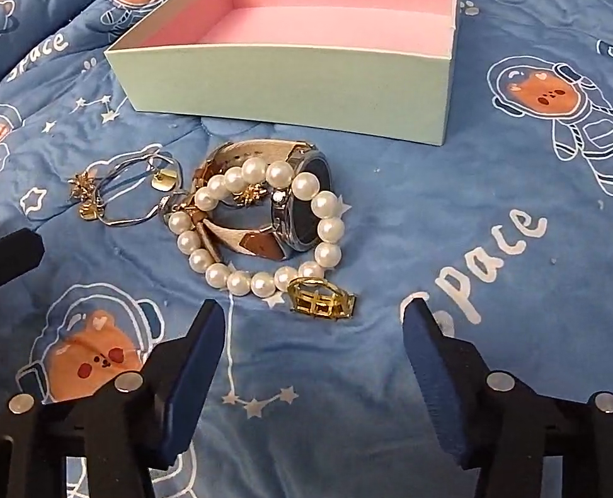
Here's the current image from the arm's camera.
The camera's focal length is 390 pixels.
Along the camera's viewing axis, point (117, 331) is 14.1cm out.
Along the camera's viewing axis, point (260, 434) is 11.6cm out.
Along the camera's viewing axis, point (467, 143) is 16.8cm out.
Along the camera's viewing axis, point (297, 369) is 12.8cm out.
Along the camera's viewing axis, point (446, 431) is 7.5cm out.
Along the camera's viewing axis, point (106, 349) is 13.7cm out.
